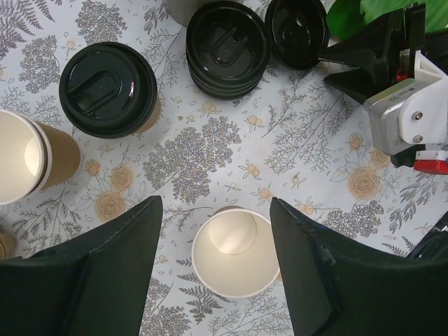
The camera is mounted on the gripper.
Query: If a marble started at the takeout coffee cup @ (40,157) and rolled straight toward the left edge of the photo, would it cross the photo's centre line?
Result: no
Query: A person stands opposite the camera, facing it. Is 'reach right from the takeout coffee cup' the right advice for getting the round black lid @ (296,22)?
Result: no
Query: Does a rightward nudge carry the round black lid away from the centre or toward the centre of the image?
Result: away from the centre
